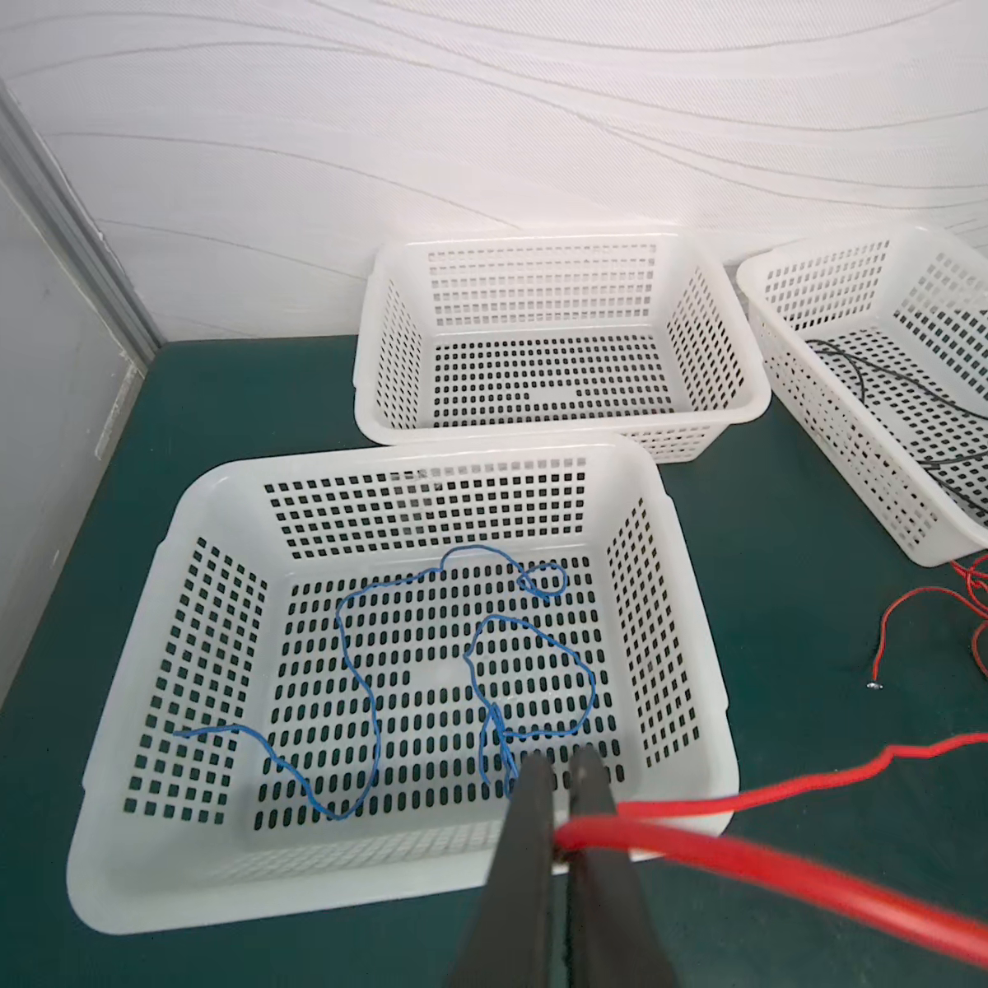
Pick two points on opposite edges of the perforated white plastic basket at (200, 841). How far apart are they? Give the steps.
Real span ≈ 26.8 cm
Edges: (352, 451), (411, 895)
Span in the image = √((411 - 352)² + (895 - 451)²) = 448 px
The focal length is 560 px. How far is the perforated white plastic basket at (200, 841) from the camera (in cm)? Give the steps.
Depth = focal length · real span / span in the image = 560 · 26.8 / 448 = 33.5 cm
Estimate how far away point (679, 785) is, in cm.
33.4
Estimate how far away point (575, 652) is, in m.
0.440
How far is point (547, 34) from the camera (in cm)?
45.9
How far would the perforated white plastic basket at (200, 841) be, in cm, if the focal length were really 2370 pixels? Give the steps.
Depth = focal length · real span / span in the image = 2370 · 26.8 / 448 = 141.8 cm
